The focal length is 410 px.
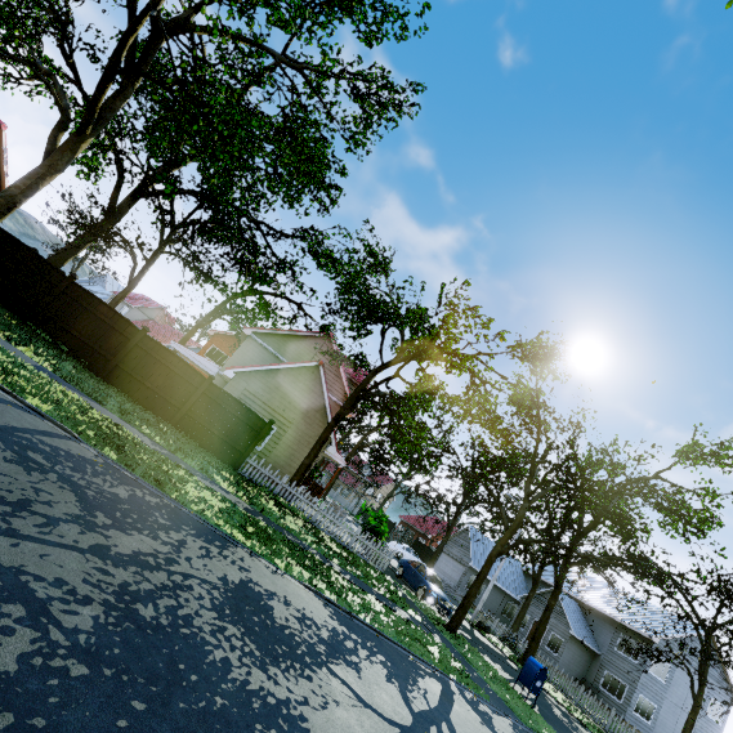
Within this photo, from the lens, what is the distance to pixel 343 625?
27.4ft

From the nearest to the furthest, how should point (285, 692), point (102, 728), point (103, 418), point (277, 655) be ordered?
point (102, 728)
point (285, 692)
point (277, 655)
point (103, 418)

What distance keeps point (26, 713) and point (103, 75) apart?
11755 millimetres

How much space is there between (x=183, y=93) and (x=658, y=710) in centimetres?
4531

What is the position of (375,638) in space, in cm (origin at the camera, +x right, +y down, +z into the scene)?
(20, 602, 908)

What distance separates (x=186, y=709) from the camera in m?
3.40

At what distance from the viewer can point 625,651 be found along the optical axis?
3164 cm

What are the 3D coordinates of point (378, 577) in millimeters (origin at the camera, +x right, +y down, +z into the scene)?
(462, 8399, 16327)

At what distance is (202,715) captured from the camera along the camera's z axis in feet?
11.3

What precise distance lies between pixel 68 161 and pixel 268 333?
53.9ft

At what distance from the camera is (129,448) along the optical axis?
9657mm

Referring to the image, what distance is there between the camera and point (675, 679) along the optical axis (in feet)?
101

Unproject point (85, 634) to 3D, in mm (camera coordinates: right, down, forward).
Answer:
(-2323, 2218, 3440)

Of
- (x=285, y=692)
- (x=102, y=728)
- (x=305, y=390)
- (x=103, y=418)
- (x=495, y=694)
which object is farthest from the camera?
(x=305, y=390)

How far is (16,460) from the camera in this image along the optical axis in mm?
5516

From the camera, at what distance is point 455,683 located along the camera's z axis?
10.0 metres

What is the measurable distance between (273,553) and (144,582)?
528cm

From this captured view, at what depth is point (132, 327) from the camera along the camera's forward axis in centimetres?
1603

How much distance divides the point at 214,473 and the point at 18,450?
751 centimetres

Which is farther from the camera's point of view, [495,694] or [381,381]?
[381,381]

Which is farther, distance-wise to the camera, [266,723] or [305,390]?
[305,390]

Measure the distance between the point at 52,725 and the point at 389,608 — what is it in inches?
466

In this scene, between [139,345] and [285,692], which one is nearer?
[285,692]
